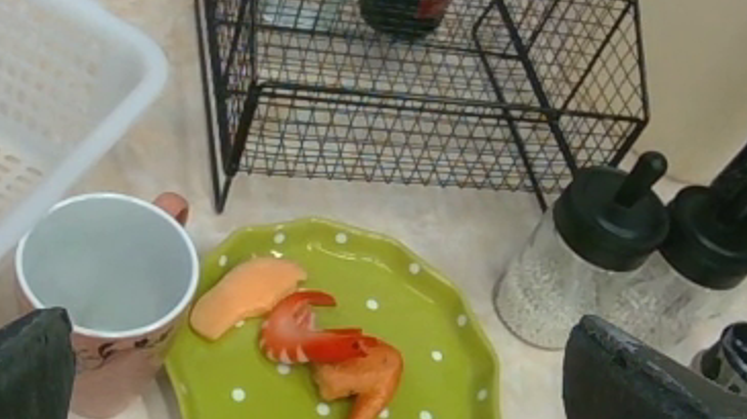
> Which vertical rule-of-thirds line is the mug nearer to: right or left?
Left.
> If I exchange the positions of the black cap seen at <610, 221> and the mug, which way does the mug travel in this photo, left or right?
Right.
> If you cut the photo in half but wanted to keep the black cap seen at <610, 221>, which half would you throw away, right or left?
Left.
